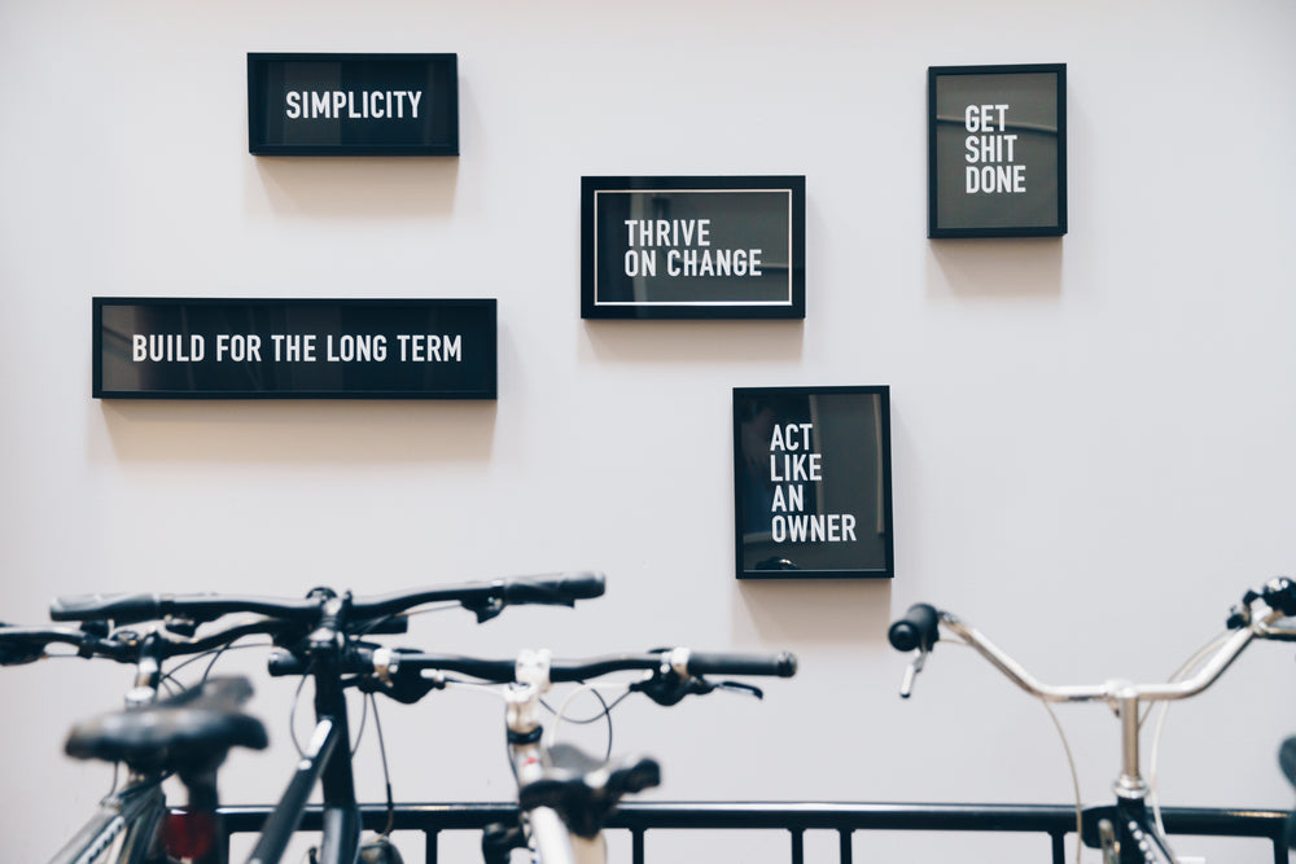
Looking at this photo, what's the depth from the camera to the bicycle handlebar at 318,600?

Approximately 1.17 m

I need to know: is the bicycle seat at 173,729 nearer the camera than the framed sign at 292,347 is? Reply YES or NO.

YES

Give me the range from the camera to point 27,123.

Approximately 1.78 m

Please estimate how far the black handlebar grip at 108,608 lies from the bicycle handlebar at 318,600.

Approximately 0.22 m

